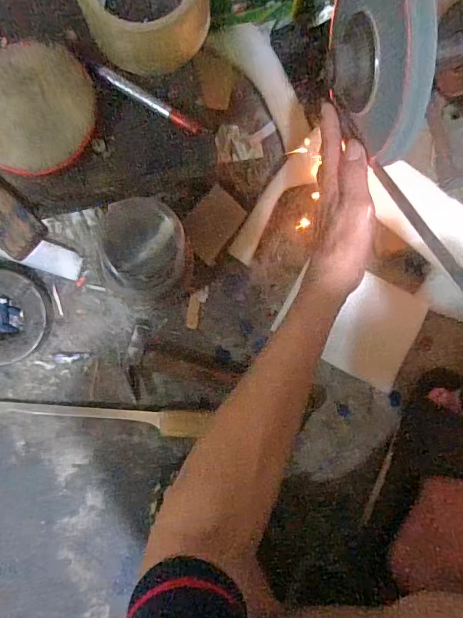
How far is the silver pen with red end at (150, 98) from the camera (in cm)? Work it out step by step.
Edges: (88, 64), (202, 133)
Physical size ≈ 10.8 cm
Size in pixels = √((202 − 88)² + (133 − 64)²) = 133 px
Focal length ≈ 440 px
Distance = focal length × physical size ÷ size in pixels = 440 × 10.8 ÷ 133 = 35.7 cm
